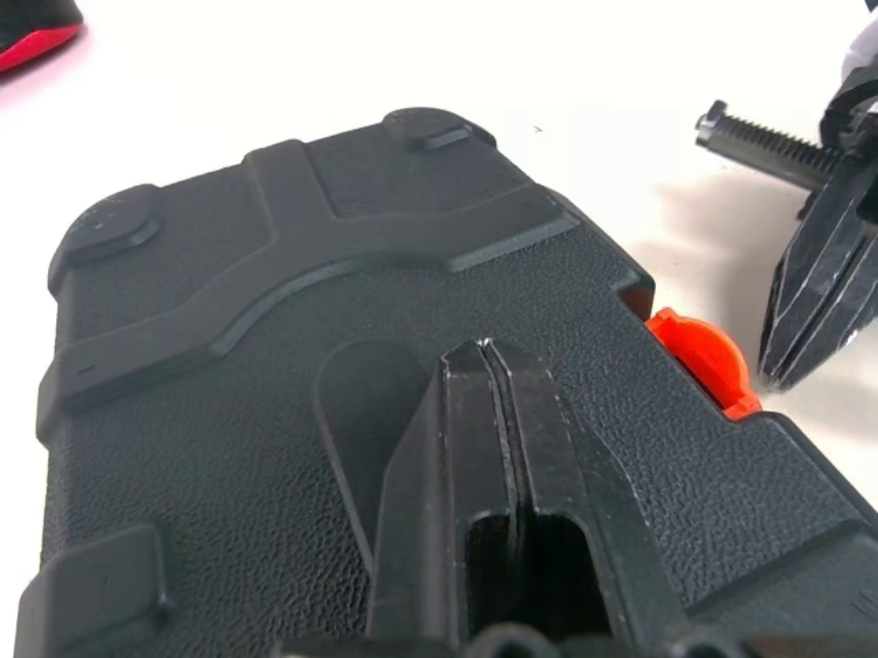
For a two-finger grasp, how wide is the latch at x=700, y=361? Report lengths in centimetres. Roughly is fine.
1 cm
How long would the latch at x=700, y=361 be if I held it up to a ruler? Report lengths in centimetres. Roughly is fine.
3 cm
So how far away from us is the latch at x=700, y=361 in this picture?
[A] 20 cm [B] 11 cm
B
